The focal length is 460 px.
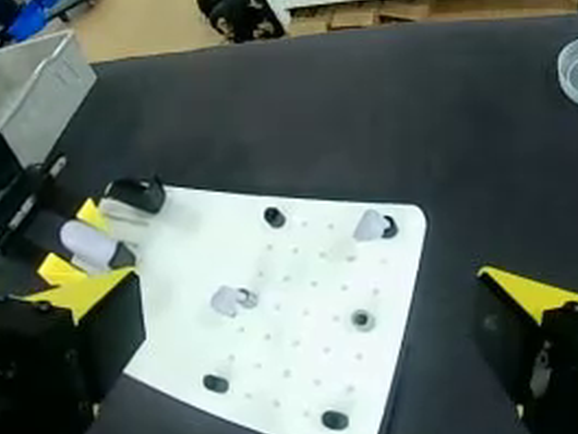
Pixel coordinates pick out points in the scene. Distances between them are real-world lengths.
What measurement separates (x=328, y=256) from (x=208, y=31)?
1.905 m

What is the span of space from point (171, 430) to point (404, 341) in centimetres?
16.5

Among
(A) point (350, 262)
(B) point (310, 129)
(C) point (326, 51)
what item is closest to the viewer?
(A) point (350, 262)

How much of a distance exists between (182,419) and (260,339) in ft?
0.266

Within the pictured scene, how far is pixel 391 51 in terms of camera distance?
1.214 feet

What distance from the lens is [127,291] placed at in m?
0.111

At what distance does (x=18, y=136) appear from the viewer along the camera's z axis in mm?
487

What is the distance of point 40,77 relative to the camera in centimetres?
49.3

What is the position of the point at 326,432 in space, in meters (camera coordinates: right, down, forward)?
(0.018, 0.125, 0.243)

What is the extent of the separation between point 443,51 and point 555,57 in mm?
94

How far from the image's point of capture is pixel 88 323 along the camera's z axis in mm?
89

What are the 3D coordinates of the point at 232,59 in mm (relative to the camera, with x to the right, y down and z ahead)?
(-61, -163, 463)

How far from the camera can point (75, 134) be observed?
20.80 inches

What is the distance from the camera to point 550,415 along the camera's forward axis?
0.243 feet

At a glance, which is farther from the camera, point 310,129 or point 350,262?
point 310,129

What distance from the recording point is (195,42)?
1.960 meters

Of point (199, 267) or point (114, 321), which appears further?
point (199, 267)
